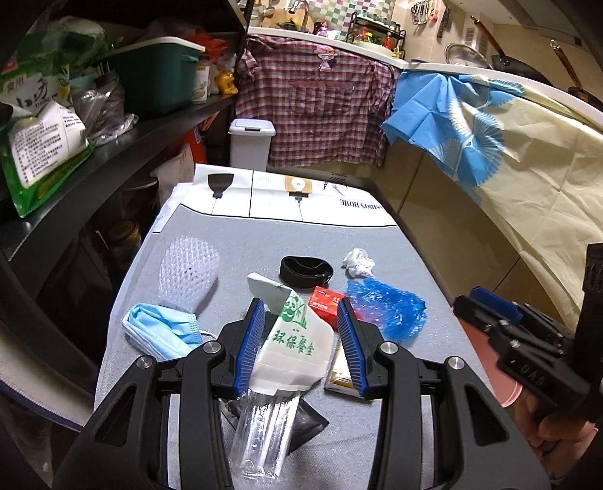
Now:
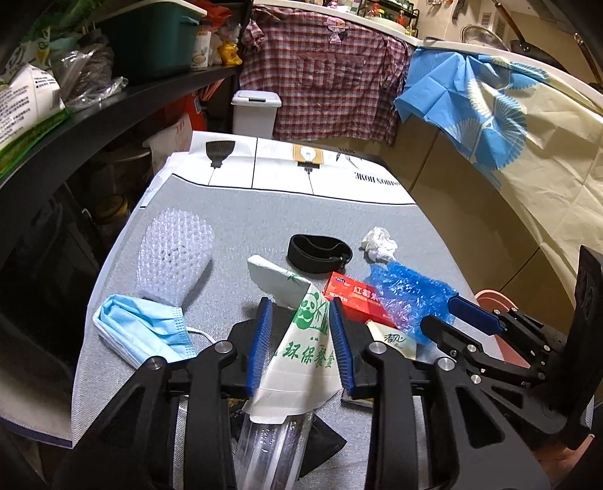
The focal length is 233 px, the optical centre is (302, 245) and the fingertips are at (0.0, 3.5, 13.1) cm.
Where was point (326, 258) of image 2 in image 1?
[311, 275]
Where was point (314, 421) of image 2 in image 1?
[300, 403]
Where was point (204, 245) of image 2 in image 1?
[212, 265]
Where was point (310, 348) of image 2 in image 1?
[293, 337]
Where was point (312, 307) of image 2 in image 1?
[293, 306]
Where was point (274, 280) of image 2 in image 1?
[268, 292]
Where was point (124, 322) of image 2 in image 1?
[149, 324]
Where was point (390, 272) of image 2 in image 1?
[364, 285]
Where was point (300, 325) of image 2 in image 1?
[285, 319]
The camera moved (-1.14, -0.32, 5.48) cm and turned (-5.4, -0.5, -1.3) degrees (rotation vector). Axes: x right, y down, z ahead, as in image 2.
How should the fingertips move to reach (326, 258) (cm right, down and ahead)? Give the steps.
In image 1: (311, 275)
Lens distortion: small
Without the rotation = (311, 275) rotated by (5.4, 0.5, 1.3) degrees = (313, 253)
Disparity in x = 313 − 326 = -13 px
Pixels from centre = 313 − 302 = 11 px
Depth = (focal length × move right − pixels from centre × move ahead) / disparity = (233 × (-1.14) − 11 × 5.48) / (-13) = (-265.62 − 60.28) / (-13) = -325.9 / (-13) = 25.1 cm
Right of the camera = (x − centre x) × depth / focal length = (326 − 302) × 25.1 / 233 = 2.6 cm
Down from the camera = (y − centre y) × depth / focal length = (258 − 245) × 25.1 / 233 = 1.4 cm
From the fingertips = (right, down, depth) − fingertips = (2.6, 1.4, 25.1) − (0.0, 3.5, 13.1) = (2.6, -2.1, 12.0) cm
If I closed now, would that point be between the fingertips? no
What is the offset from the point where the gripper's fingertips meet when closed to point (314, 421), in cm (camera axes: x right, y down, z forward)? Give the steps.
In image 1: (300, 403)
Lens distortion: too large to triangulate
Estimated depth ≈ 13.9 cm
Right of the camera ≈ 0.9 cm
Down from the camera ≈ 13.3 cm
From the fingertips = (right, down, depth) − fingertips = (0.9, 13.3, 13.9) − (0.0, 3.5, 13.1) = (0.9, 9.8, 0.8) cm
If I closed now, would that point be between the fingertips? no
